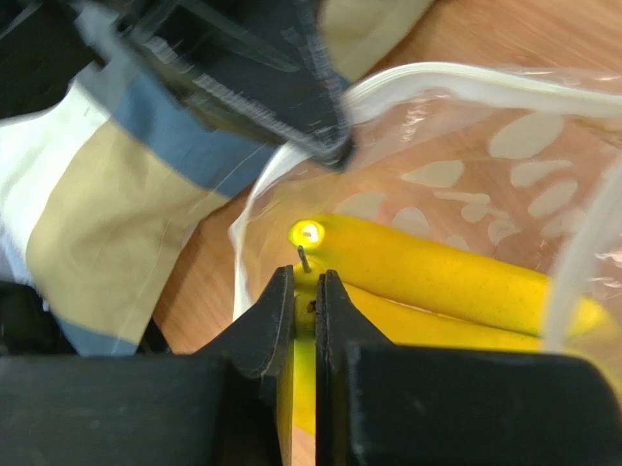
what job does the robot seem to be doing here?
it seems to be putting bananas into a clear plastic bag or taking them out.
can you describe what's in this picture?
a black gripper is reaching into a clear plastic bag holding yellow banana-like objects on a wooden surface, with a striped cloth and another dark gripper-like part nearby.
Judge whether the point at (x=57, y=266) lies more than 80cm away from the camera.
no
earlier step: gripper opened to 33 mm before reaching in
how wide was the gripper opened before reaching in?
it was opened to 33 mm.
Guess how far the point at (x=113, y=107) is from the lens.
35.4cm
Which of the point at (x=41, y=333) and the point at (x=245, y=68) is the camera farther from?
the point at (x=41, y=333)
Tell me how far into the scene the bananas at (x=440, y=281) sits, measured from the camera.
16.8cm
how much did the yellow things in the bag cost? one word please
unknown
